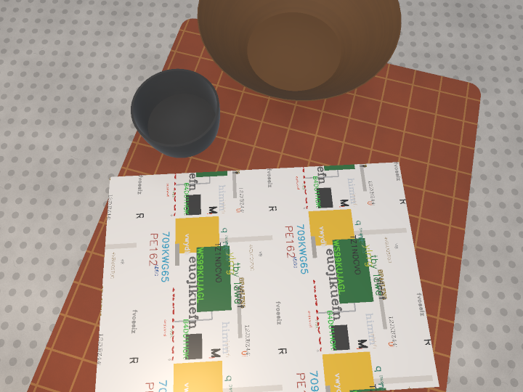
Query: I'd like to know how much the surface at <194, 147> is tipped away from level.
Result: 86 degrees
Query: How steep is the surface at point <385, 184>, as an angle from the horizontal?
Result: 0 degrees
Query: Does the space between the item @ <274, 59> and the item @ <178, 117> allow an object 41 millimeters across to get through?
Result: no
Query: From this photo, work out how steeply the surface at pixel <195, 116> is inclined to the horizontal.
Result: 0 degrees
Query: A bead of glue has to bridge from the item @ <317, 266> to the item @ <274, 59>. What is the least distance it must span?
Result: 68 millimeters
